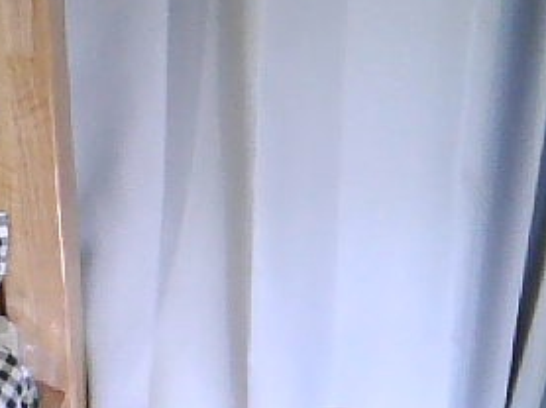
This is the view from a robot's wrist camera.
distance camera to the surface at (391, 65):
93.1 centimetres
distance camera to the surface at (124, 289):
107.1 centimetres
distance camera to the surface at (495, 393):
119.9 centimetres
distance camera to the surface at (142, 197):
102.9 centimetres
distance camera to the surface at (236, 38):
88.3 centimetres
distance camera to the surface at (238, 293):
97.5 centimetres
